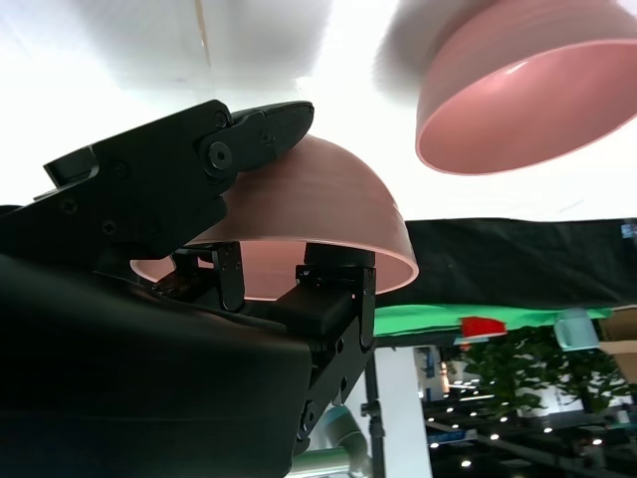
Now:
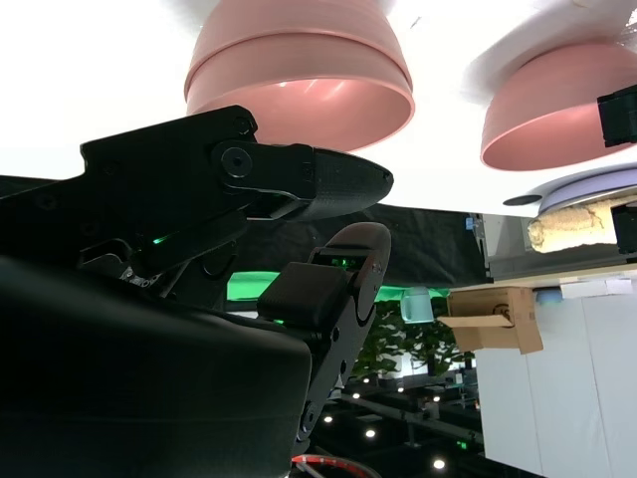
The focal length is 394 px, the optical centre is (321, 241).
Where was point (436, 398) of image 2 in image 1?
[596, 441]
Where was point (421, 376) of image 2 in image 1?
[573, 414]
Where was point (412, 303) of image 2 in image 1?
[569, 327]
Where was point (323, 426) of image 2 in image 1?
[461, 471]
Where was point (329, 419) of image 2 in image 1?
[468, 463]
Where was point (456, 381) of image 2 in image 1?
[619, 420]
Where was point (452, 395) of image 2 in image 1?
[618, 438]
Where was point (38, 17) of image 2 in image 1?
[255, 99]
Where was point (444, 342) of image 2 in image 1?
[599, 372]
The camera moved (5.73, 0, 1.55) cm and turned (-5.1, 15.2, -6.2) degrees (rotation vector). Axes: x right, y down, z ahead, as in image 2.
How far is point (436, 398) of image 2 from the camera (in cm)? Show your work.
Same point in image 1: (596, 441)
Lens distortion: small
With the camera's turn undone = (596, 441) rotated by (5.1, -15.2, 6.2) degrees = (438, 396)
Shift in x = 438 - 436 = 2 px, too small to triangulate
Depth by eye ~ 445.0 cm
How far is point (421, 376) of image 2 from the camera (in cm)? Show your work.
Same point in image 1: (573, 414)
Lens distortion: small
With the camera's turn undone = (573, 414) rotated by (5.1, -15.2, 6.2) degrees = (424, 374)
Shift in x = 424 - 421 = 3 px, too small to triangulate
Depth by eye ~ 444.4 cm
